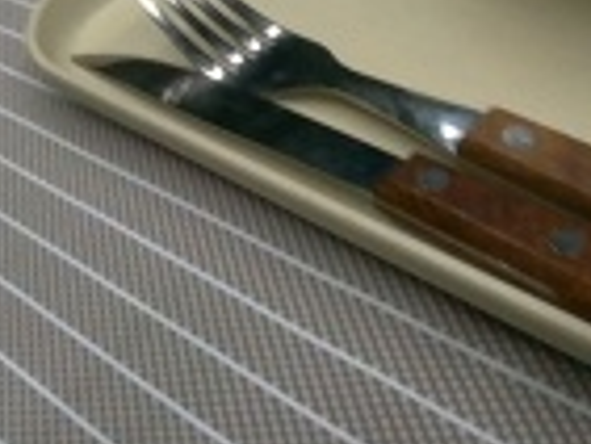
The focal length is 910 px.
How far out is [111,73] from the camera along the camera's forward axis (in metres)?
0.23

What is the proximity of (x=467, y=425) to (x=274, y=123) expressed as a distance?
0.08 m

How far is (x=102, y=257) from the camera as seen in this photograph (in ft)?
0.64

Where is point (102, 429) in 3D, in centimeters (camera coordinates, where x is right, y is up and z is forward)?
(-3.6, -3.8, 16.6)

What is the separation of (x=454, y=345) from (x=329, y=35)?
0.316ft

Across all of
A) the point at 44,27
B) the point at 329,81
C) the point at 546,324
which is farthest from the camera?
the point at 44,27

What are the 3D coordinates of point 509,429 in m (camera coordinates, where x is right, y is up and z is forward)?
(0.034, -0.033, 0.152)

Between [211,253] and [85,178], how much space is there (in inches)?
1.72

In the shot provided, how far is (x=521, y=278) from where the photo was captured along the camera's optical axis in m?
0.16

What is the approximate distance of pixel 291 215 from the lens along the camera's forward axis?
0.19 m

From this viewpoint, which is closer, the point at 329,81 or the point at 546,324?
the point at 546,324

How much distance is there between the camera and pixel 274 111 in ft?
0.68

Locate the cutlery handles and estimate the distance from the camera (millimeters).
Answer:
(546, 215), 164 millimeters

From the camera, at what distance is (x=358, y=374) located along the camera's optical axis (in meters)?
0.16

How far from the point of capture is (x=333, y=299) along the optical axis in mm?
176

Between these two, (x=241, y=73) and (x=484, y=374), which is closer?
(x=484, y=374)

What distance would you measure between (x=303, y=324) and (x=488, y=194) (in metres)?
0.04

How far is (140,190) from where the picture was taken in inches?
8.20
